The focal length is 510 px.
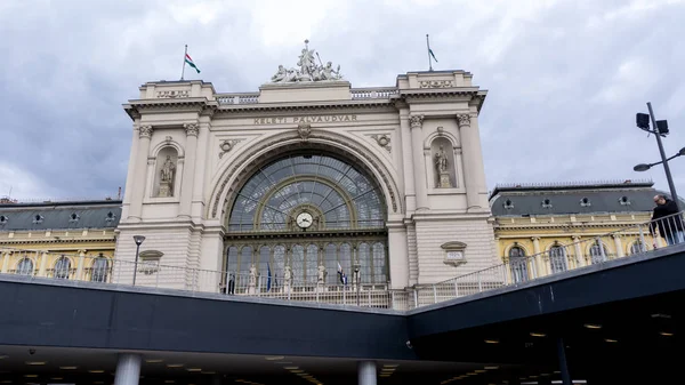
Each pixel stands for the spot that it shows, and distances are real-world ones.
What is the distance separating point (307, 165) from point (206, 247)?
10.5m

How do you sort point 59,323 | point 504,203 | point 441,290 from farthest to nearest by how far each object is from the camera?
1. point 504,203
2. point 441,290
3. point 59,323

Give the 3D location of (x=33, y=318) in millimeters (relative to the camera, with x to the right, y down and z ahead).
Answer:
(-10131, 4120, 16844)

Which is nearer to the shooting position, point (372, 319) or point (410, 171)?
point (372, 319)

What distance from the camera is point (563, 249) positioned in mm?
18828

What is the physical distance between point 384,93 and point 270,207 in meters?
13.6

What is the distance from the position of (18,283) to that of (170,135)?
2673 cm

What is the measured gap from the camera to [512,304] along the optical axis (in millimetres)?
18594

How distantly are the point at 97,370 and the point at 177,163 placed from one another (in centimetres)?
2005

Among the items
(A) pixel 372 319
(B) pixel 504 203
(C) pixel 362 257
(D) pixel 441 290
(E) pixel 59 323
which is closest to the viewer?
(E) pixel 59 323

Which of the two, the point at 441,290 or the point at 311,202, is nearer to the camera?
the point at 441,290

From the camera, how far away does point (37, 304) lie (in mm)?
16969

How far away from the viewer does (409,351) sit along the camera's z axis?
22625 mm

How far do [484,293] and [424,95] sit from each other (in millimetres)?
24584

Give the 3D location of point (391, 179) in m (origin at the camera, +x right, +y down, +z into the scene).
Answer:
(3.80, -0.98, 40.25)

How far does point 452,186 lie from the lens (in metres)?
39.8

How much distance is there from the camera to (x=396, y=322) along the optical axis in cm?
2272

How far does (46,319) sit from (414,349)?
1449 cm

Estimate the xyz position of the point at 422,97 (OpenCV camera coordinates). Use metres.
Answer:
(6.47, -7.62, 41.28)

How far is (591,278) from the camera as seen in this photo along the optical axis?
16.2 m

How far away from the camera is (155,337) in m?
18.5

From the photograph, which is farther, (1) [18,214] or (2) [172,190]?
(1) [18,214]

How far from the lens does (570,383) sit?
1877cm
